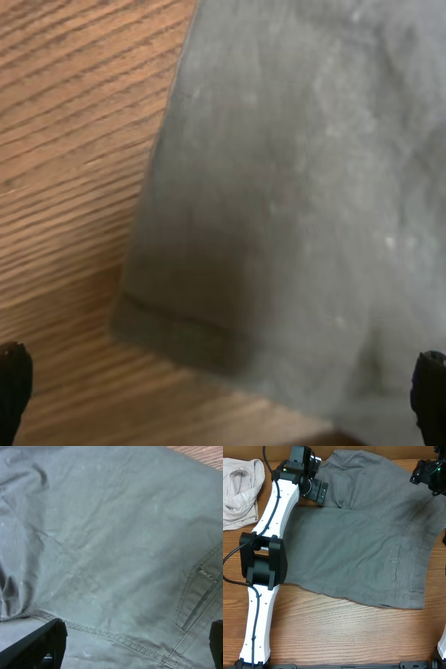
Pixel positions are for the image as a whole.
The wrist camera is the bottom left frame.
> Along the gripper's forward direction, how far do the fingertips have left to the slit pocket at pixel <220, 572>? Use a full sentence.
Along the gripper's pointing direction, the slit pocket at pixel <220, 572> lies ahead of the fingertips by 4.6 in.
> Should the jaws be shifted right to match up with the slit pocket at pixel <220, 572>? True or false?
true
